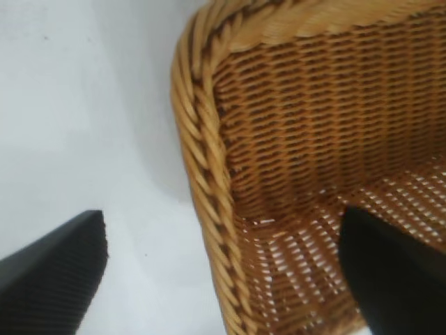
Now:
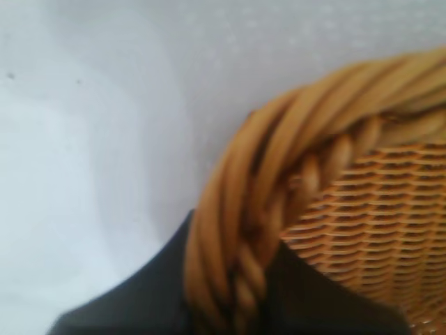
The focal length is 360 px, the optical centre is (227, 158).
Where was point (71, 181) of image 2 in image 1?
[82, 120]
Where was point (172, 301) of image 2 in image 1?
on the gripper
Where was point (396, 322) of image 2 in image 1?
on the gripper
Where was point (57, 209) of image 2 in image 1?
[72, 141]
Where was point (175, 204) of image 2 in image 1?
[160, 140]
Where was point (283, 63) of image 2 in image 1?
hidden
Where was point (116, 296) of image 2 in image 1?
on the gripper
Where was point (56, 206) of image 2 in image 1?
[71, 139]
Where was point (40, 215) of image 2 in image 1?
[59, 146]
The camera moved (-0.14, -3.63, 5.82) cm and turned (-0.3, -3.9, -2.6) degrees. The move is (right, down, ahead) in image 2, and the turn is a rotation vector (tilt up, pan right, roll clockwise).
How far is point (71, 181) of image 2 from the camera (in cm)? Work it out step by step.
In image 1: (82, 120)
Lens distortion: small
With the camera's turn undone = (82, 120) rotated by (0.3, 3.9, 2.6) degrees = (112, 113)
Parallax in y = 113 - 181 = -68 px
Pixels from centre = 113 - 158 = -45 px
Depth = (focal length · move down - pixels from centre · move ahead) / parallax = (360 · (-3.63) - (-45) · 5.82) / (-68) = (-1306.8 - (-261.9)) / (-68) = -1044.9 / (-68) = 15.4 cm
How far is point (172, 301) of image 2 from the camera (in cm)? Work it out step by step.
In image 1: it moves with the camera, so can't triangulate
Estimated depth ≈ 6.5 cm
